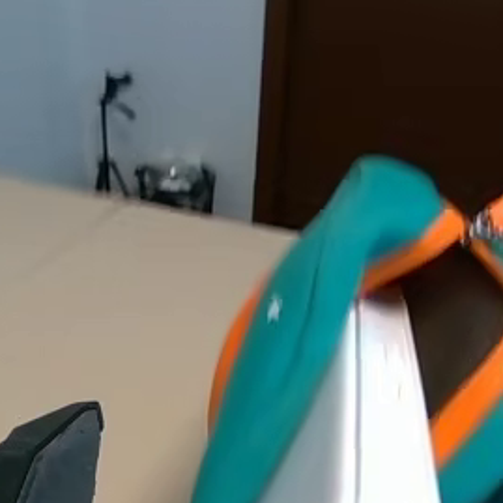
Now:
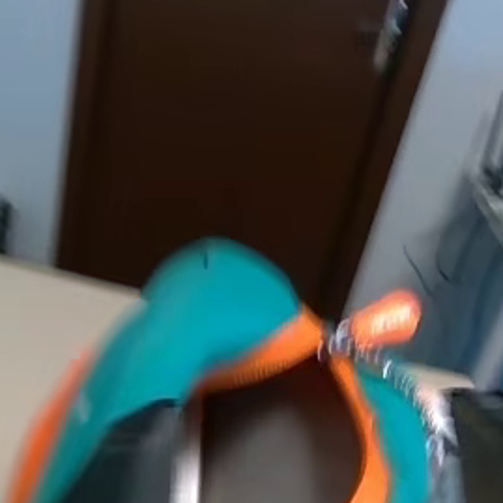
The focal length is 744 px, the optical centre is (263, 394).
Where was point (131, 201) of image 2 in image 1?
[326, 156]
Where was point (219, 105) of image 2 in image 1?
[411, 49]
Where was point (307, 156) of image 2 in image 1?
out of view
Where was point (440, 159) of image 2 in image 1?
out of view
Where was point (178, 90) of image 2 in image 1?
[369, 39]
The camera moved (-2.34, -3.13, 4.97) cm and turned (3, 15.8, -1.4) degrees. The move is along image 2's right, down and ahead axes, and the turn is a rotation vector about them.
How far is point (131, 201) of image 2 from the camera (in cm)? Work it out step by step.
Match in image 1: (326, 156)
Lens distortion: small
With the camera's turn undone = (326, 156) rotated by (-3, -15.8, 1.4) degrees = (125, 195)
Shift in x = 125 - 131 = -6 px, too small to triangulate
Estimated depth ≈ 212.6 cm
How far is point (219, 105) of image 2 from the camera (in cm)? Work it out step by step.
Match in image 1: (411, 49)
Lens distortion: small
With the camera's turn undone = (411, 49) rotated by (-3, -15.8, 1.4) degrees = (210, 102)
Shift in x = 210 - 219 = -9 px, too small to triangulate
Estimated depth ≈ 198.3 cm
